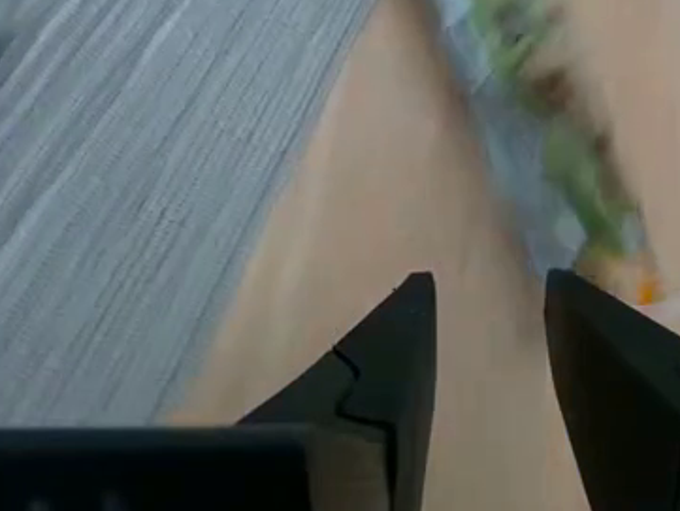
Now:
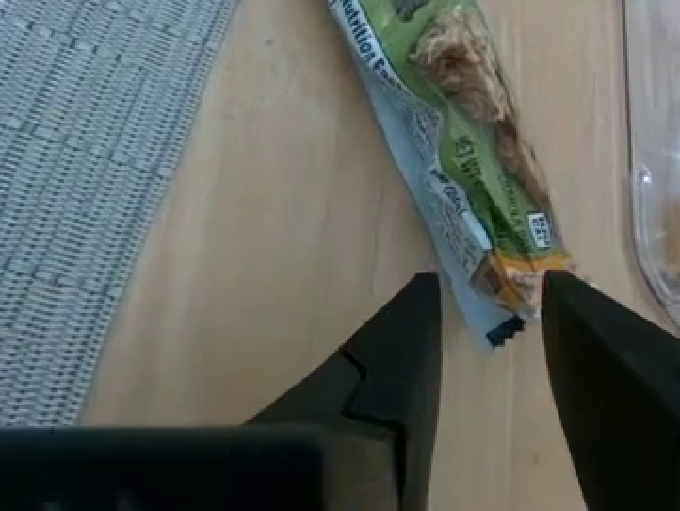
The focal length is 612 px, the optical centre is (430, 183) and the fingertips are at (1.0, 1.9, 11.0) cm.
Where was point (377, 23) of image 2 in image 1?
[486, 45]
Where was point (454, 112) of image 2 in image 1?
[555, 122]
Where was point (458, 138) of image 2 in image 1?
[555, 146]
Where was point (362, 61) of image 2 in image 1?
[470, 79]
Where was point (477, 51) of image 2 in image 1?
[577, 73]
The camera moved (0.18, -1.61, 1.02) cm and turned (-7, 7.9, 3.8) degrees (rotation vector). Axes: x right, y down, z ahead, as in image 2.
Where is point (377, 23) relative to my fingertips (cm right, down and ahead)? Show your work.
Match in image 1: (486, 45)
Lens distortion: small
With the camera's turn undone = (486, 45) rotated by (7, -7.9, -3.8) degrees = (390, -37)
Disparity in y = -37 − 23 = -60 px
Pixels from centre = -37 − 183 = -220 px
Depth = (focal length × move down − pixels from centre × move ahead) ÷ disparity = (612 × (-1.61) − (-220) × 1.02) ÷ (-60) = (-985.32 − (-224.4)) ÷ (-60) = -760.92 ÷ (-60) = 12.7 cm
Right of the camera = (x − centre x) × depth ÷ focal length = (377 − 430) × 12.7 ÷ 612 = -1.1 cm
Down from the camera = (y − centre y) × depth ÷ focal length = (23 − 183) × 12.7 ÷ 612 = -3.3 cm
From the fingertips = (right, down, depth) − fingertips = (-1.1, -3.3, 12.7) − (1.0, 1.9, 11.0) = (-2.1, -5.2, 1.7) cm
If I closed now, would that point be between the fingertips? no
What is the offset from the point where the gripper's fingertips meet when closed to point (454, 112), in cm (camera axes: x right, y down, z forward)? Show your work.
Match in image 1: (555, 122)
Lens distortion: small
With the camera's turn undone = (555, 122) rotated by (7, -7.9, -3.8) degrees = (464, 41)
Disparity in y = 41 − 112 = -71 px
Pixels from centre = 41 − 183 = -142 px
Depth = (focal length × move down − pixels from centre × move ahead) ÷ disparity = (612 × (-1.61) − (-142) × 1.02) ÷ (-71) = (-985.32 − (-144.84)) ÷ (-71) = -840.48 ÷ (-71) = 11.8 cm
Right of the camera = (x − centre x) × depth ÷ focal length = (454 − 430) × 11.8 ÷ 612 = 0.5 cm
Down from the camera = (y − centre y) × depth ÷ focal length = (112 − 183) × 11.8 ÷ 612 = -1.4 cm
From the fingertips = (right, down, depth) − fingertips = (0.5, -1.4, 11.8) − (1.0, 1.9, 11.0) = (-0.5, -3.3, 0.8) cm
If I closed now, would that point be between the fingertips? no
